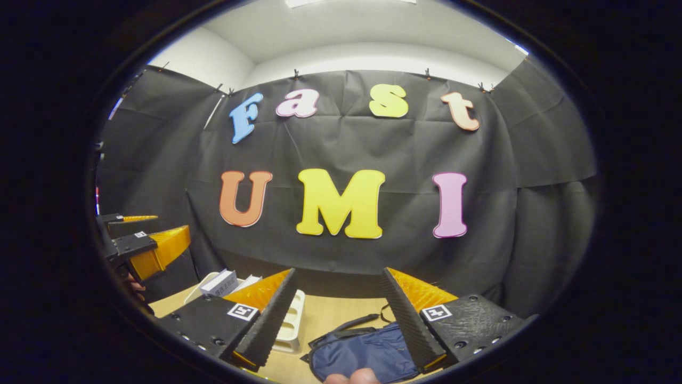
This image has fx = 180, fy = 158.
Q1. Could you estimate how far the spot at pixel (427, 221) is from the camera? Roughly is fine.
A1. 63 centimetres

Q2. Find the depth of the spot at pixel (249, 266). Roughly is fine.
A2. 75 centimetres

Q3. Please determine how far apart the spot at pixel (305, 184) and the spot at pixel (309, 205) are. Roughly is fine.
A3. 10 centimetres

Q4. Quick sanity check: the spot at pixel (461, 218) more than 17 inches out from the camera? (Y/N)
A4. Y

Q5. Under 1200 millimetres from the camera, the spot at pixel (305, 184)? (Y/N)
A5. Y

